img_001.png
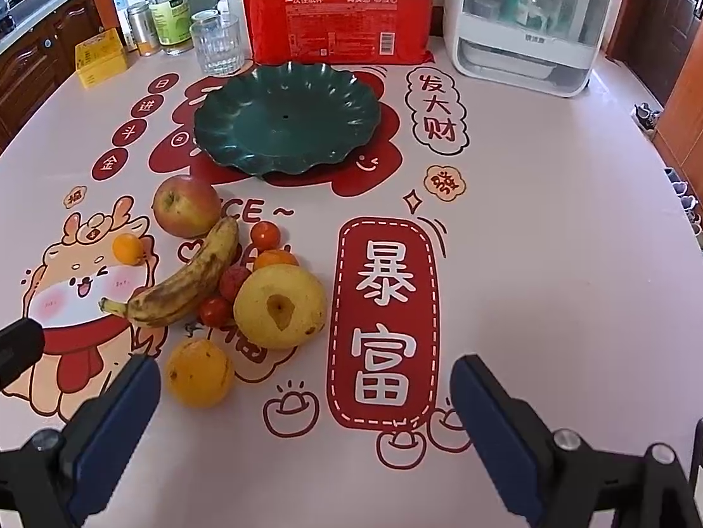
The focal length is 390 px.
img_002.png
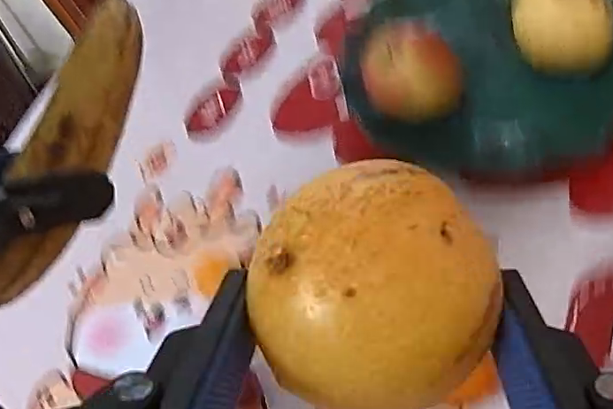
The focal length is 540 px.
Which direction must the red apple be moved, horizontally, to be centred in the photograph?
Left
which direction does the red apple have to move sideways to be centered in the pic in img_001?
Right
